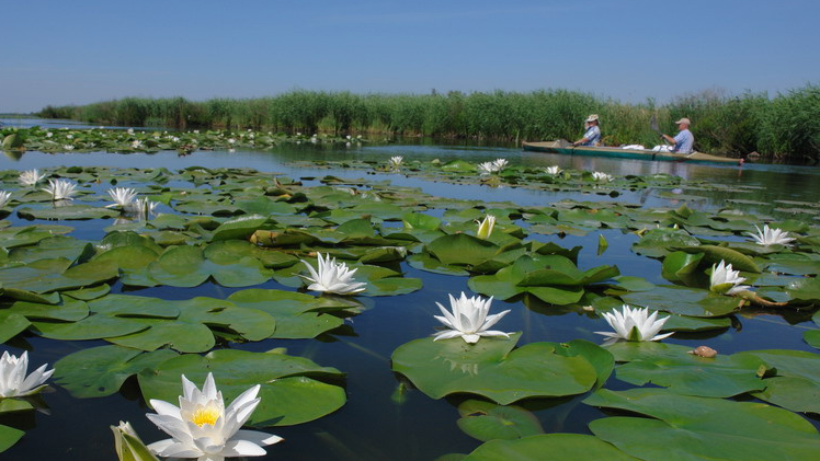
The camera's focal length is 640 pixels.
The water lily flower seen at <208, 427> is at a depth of 53.4 cm.
